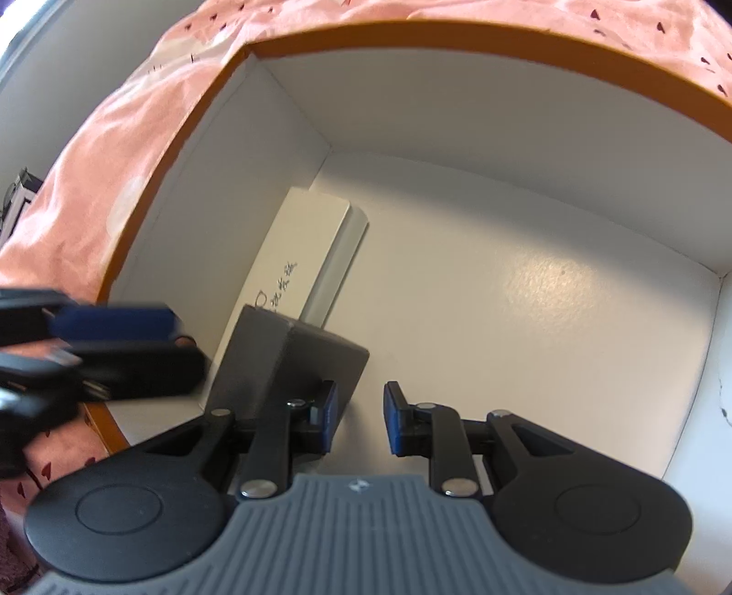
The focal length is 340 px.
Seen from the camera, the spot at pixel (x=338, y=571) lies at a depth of 3.6 cm.
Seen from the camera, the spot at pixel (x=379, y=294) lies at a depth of 20.4 cm.
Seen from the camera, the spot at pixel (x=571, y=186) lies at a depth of 15.3 cm.
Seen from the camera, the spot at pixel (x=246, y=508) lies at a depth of 4.9 cm.
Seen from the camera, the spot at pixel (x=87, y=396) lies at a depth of 7.0 cm.
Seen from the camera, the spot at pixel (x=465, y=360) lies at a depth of 17.7 cm.
